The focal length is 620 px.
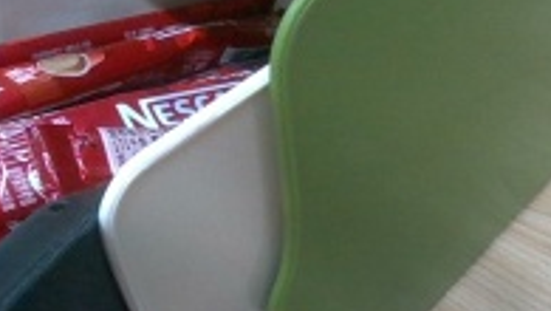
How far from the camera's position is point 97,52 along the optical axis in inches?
7.24

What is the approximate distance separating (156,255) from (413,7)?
2.34 inches

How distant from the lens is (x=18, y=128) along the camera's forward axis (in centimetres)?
15.7

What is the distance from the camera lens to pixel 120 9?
0.212 meters

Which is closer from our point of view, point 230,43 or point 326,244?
point 326,244

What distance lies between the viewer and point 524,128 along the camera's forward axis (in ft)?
0.560

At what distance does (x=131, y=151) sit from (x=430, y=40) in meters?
0.078

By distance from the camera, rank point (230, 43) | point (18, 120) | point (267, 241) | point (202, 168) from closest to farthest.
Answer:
point (202, 168)
point (267, 241)
point (18, 120)
point (230, 43)

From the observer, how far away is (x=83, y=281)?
0.077 metres

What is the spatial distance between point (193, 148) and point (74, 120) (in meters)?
0.085

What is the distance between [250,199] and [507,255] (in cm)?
13.7

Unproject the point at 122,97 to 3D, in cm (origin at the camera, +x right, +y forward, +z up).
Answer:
(-4.0, 16.5, 1.5)

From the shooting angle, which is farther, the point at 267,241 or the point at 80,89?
the point at 80,89

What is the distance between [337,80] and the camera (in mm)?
100

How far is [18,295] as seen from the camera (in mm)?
64

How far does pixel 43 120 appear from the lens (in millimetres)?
158

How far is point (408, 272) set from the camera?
15.9cm

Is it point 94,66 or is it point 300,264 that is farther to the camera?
point 94,66

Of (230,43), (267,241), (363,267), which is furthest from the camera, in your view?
(230,43)

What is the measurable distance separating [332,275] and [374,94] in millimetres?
42

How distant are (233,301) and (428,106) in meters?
0.056

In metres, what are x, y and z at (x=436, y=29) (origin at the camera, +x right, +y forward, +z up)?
(0.030, 0.114, 0.023)

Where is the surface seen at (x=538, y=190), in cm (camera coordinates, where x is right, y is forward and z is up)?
(9.3, 21.1, -1.3)
